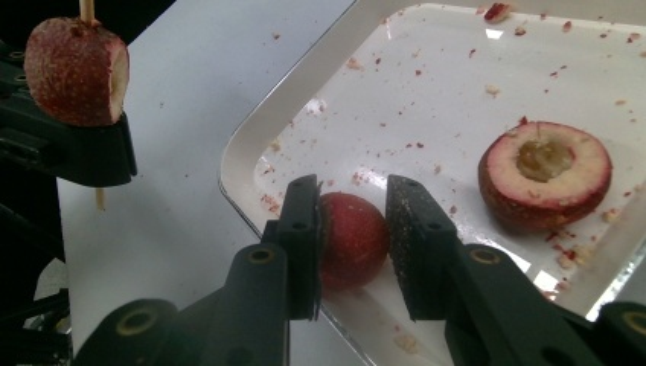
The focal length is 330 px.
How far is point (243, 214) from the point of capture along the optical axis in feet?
0.450

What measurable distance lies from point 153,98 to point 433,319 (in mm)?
290

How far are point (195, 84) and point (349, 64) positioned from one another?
14.0 centimetres

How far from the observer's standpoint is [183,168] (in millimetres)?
207

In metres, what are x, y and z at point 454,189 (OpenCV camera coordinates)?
(0.045, 0.003, 0.114)

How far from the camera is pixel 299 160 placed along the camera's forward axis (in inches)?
6.21

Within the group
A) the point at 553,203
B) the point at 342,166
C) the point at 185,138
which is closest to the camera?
the point at 553,203

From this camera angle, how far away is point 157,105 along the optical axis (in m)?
0.272

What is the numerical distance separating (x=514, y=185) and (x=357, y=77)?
102 millimetres

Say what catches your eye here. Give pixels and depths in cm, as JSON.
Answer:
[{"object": "skewered fruit", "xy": [78, 69], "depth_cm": 8.3}, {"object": "small whole red fruit", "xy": [351, 238], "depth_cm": 8.6}]

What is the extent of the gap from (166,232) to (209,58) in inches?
6.16

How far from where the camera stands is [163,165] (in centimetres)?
21.9

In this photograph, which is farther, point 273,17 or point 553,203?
point 273,17

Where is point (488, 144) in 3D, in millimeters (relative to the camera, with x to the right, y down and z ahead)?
(58, -13, 116)

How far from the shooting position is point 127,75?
9.8 centimetres

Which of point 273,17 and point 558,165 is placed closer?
point 558,165

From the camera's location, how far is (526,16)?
0.447 ft

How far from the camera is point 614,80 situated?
107mm
